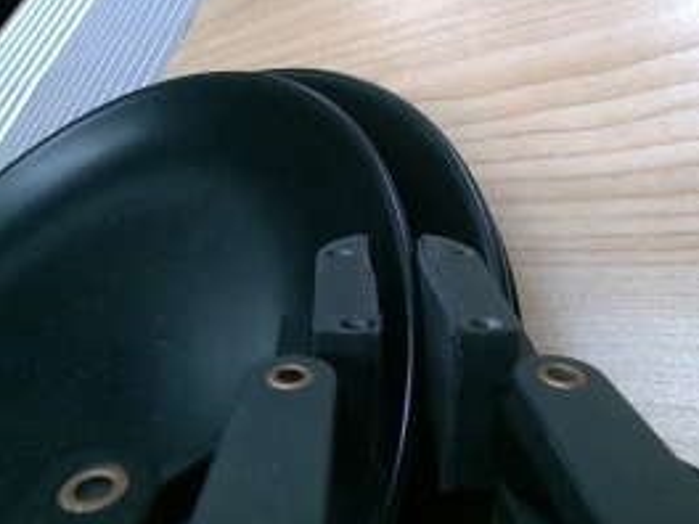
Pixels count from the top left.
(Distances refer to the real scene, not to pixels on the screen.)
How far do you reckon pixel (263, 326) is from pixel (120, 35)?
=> 30.7 centimeters
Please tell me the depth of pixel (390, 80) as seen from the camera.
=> 21.2 centimeters
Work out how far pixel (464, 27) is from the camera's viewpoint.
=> 20.7 centimeters
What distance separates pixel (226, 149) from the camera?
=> 17.9 centimeters
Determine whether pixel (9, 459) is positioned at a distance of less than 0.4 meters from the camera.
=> yes
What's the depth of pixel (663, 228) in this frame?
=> 13.7 centimeters
